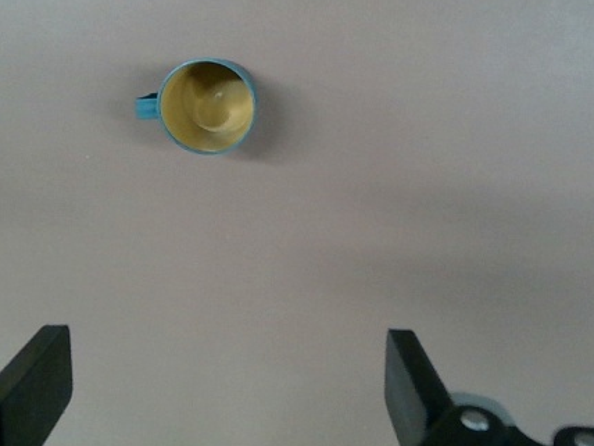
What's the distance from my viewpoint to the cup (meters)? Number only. 0.551
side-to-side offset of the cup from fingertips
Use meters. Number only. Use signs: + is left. 0.051
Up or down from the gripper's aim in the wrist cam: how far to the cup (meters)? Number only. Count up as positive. 0.058
